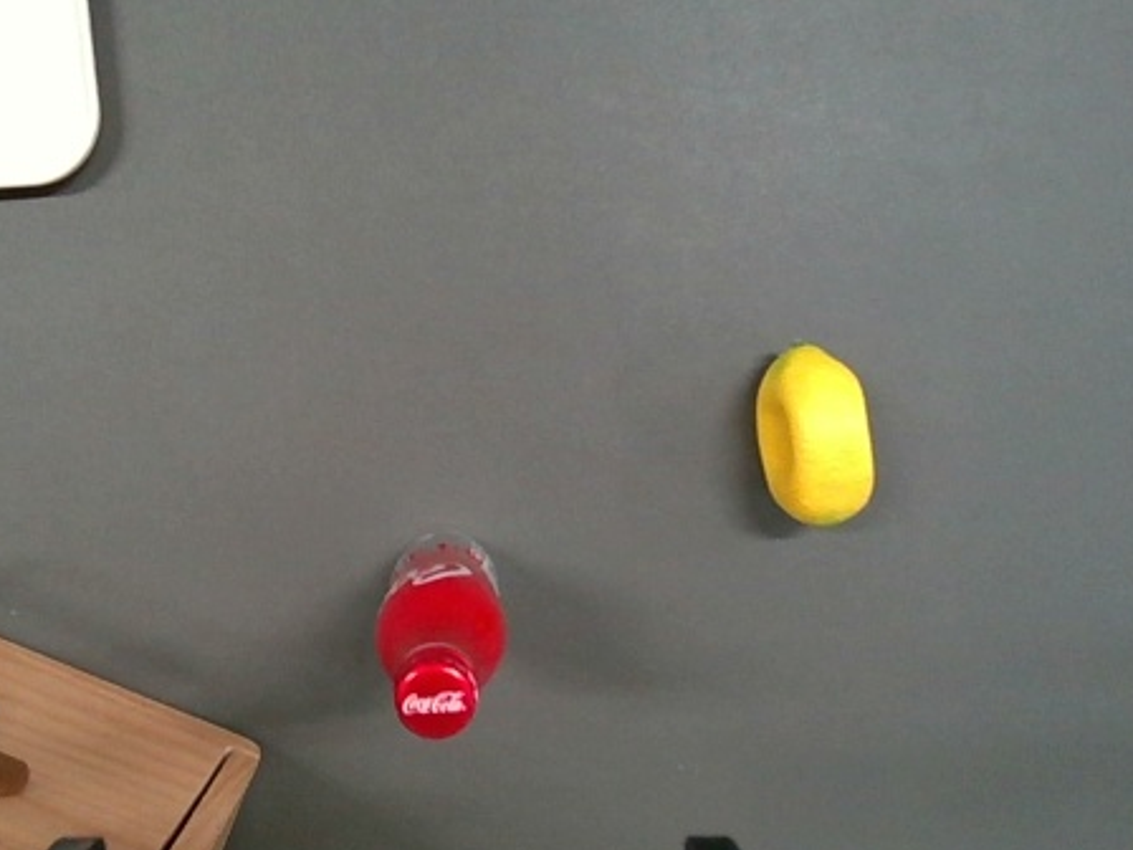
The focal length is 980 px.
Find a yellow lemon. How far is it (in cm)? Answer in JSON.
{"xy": [815, 433], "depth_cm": 44.1}
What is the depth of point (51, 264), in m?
0.472
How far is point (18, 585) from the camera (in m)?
0.497
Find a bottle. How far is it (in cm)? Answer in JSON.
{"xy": [443, 628], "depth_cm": 36.0}
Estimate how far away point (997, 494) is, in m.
0.496
